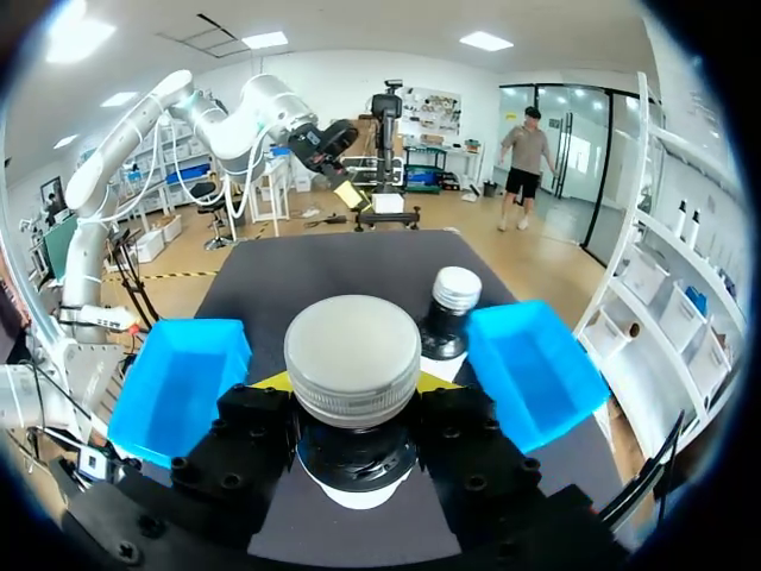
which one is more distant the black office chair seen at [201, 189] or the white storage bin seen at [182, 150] The white storage bin, it's more distant.
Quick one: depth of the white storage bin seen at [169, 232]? Approximately 90 inches.
